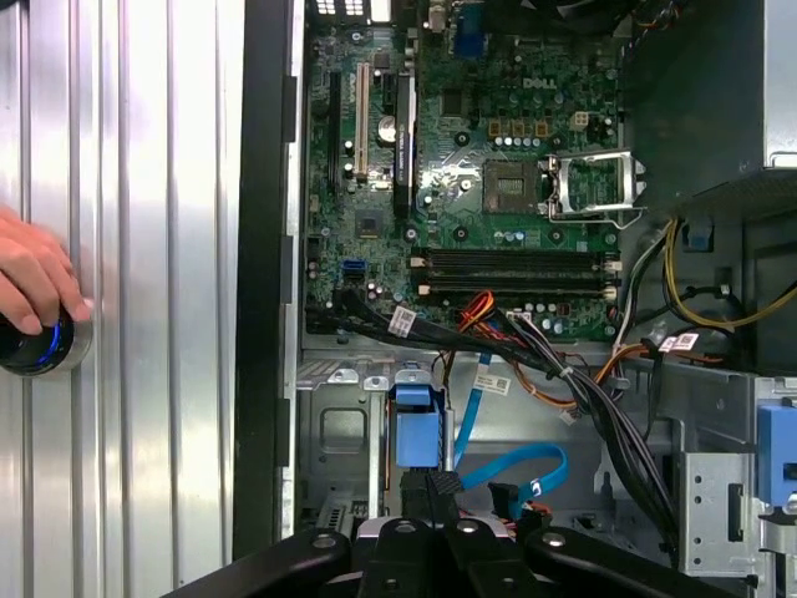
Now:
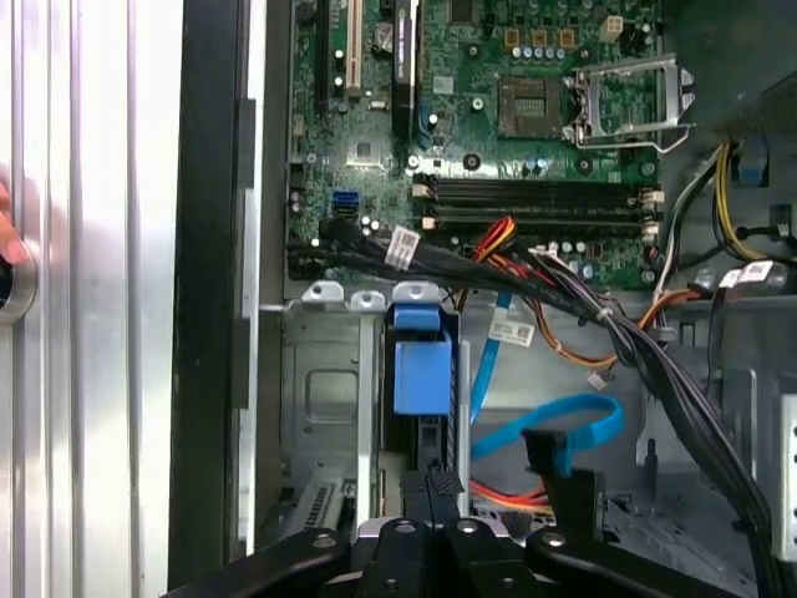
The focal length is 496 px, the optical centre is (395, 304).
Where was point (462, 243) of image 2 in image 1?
[452, 305]
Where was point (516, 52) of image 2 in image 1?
[498, 141]
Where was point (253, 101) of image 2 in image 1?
[291, 237]
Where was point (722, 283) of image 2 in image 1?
[661, 347]
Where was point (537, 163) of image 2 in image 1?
[516, 235]
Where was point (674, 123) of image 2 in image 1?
[629, 206]
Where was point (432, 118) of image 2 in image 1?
[427, 199]
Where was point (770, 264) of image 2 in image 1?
[696, 336]
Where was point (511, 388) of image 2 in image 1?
[493, 423]
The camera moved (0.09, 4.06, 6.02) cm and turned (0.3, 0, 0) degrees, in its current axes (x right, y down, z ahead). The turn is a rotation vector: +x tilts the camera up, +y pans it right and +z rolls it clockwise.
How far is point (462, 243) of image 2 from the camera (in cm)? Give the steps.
Match in image 1: (452, 305)
Lens distortion: small
Corrected for the turn = (452, 305) rotated by (-0.3, 0, 0) degrees = (452, 308)
Shift in y = 308 − 243 = 65 px
Pixels from centre = 308 − 304 = 4 px
Depth = (focal length × move down − pixels from centre × move ahead) ÷ shift = (496 × 4.06 − 4 × 6.02) ÷ 65 = (2013.76 − 24.08) ÷ 65 = 1989.68 ÷ 65 = 30.6 cm
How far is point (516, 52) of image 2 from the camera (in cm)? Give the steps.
Match in image 1: (498, 141)
Lens distortion: small
Corrected for the turn = (498, 141) rotated by (-0.3, 0, 0) degrees = (498, 144)
Shift in y = 144 − 52 = 92 px
Pixels from centre = 144 − 304 = -160 px
Depth = (focal length × move down − pixels from centre × move ahead) ÷ shift = (496 × 4.06 − (-160) × 6.02) ÷ 92 = (2013.76 − (-963.2)) ÷ 92 = 2976.96 ÷ 92 = 32.4 cm
